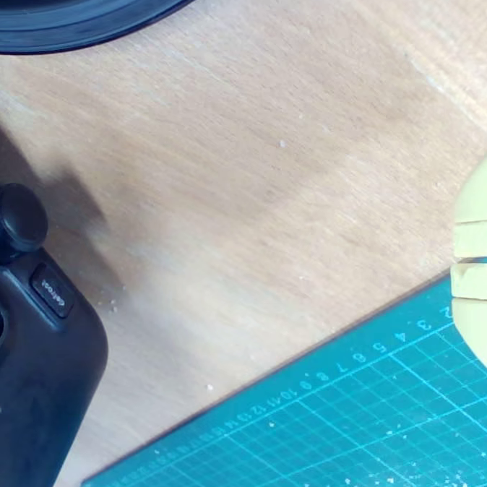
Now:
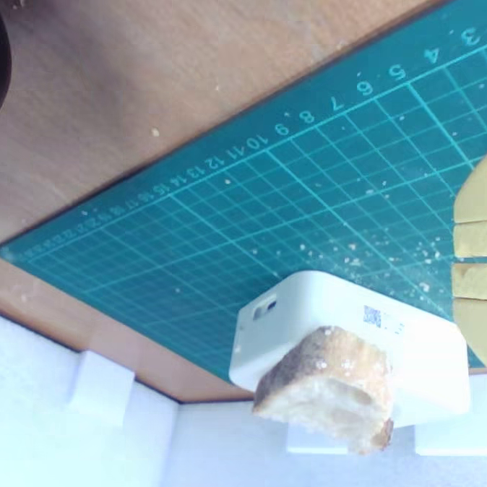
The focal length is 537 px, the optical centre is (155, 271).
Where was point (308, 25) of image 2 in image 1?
[308, 319]
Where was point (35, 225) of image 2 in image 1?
[114, 463]
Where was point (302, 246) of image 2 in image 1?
[347, 480]
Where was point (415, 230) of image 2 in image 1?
[439, 465]
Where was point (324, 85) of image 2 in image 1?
[329, 355]
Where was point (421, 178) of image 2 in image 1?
[427, 421]
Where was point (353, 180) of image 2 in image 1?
[373, 423]
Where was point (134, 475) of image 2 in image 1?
out of view
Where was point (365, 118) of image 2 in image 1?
[367, 378]
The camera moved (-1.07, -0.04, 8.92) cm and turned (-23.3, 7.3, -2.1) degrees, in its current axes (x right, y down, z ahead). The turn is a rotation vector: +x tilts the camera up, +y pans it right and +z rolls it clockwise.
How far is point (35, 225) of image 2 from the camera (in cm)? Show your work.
In image 1: (114, 463)
Lens distortion: small
Corrected for the turn = (114, 463) rotated by (23.3, -7.3, 2.1) degrees = (45, 235)
Shift in x = 45 − 35 = 10 px
Pixels from centre = 45 − 155 = -110 px
Depth = (focal length × move right − pixels from centre × move ahead) ÷ shift = (537 × (-1.07) − (-110) × 8.92) ÷ 10 = (-574.59 − (-981.2)) ÷ 10 = 406.61 ÷ 10 = 40.7 cm
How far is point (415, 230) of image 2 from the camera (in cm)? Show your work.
In image 1: (439, 465)
Lens distortion: small
Corrected for the turn = (439, 465) rotated by (23.3, -7.3, 2.1) degrees = (340, 242)
Shift in x = 340 − 415 = -75 px
Pixels from centre = 340 − 155 = 185 px
Depth = (focal length × move right − pixels from centre × move ahead) ÷ shift = (537 × (-1.07) − 185 × 8.92) ÷ (-75) = (-574.59 − 1650.2) ÷ (-75) = -2224.79 ÷ (-75) = 29.7 cm
